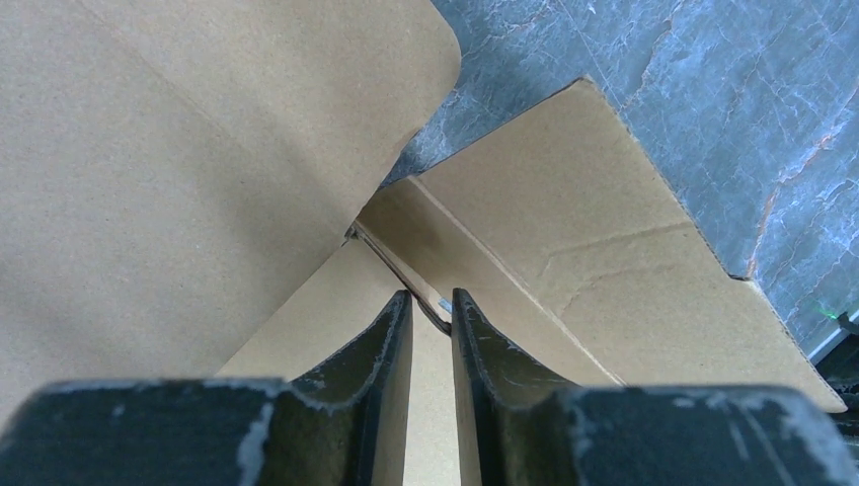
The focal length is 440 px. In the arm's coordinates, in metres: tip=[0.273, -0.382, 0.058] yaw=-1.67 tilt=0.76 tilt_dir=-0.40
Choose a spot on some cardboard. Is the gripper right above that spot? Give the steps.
Cardboard: pixel (210, 120)
Going straight down, the gripper lands at: (403, 271)
Offset right in the picture ≈ -0.070 m
Offset up in the picture ≈ 0.061 m
Picture right, in the arm's axes = (cos(yaw), sin(yaw)) = (cos(-1.67), sin(-1.67)) = (-0.099, -0.995)
Picture up, in the arm's axes = (-sin(yaw), cos(yaw)) = (0.995, -0.099)
Move = offset right × picture right + offset up × picture up = -0.070 × (-0.099, -0.995) + 0.061 × (0.995, -0.099) = (0.068, 0.064) m
Target = tip + move = (0.273, -0.382) + (0.068, 0.064) = (0.341, -0.318) m
Distance to move = √(0.068² + 0.064²) = 0.093 m
Lined up (within 0.02 m)? 0.093 ≥ 0.02, so no
